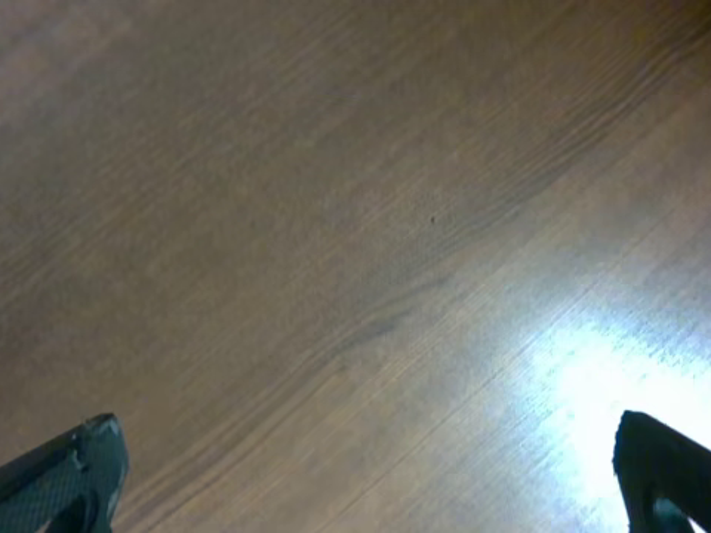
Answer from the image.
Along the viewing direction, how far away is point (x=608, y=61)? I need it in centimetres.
Depth: 37.3 cm.
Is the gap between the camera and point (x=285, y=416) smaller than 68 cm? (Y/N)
Y
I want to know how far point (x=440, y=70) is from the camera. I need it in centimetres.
It's roughly 35.7 cm from the lens.
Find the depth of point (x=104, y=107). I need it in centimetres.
Maybe 32.8 cm.
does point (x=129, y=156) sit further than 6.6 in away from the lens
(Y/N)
Y
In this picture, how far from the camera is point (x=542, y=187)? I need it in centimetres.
Roughly 35.8 cm from the viewpoint.
